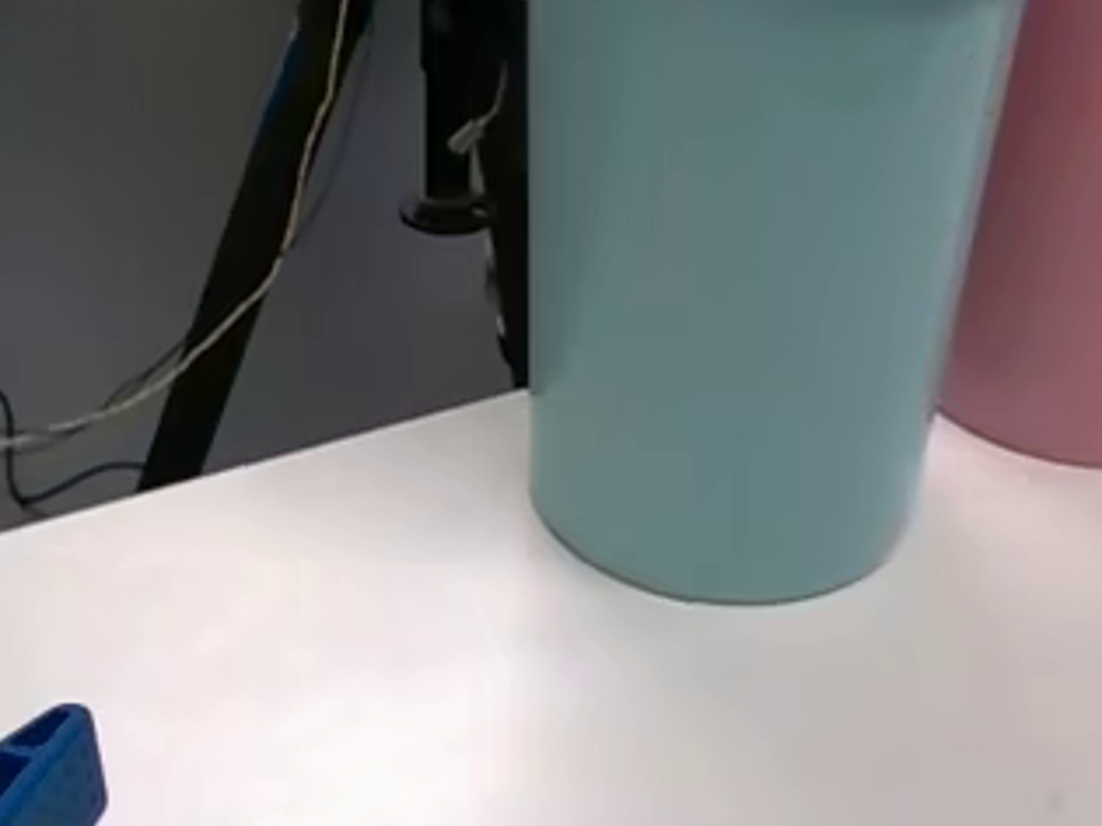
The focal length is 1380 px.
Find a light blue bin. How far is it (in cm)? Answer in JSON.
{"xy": [760, 155], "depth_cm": 38.5}
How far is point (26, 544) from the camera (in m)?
0.485
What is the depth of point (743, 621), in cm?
47.2
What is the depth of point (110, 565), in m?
0.480
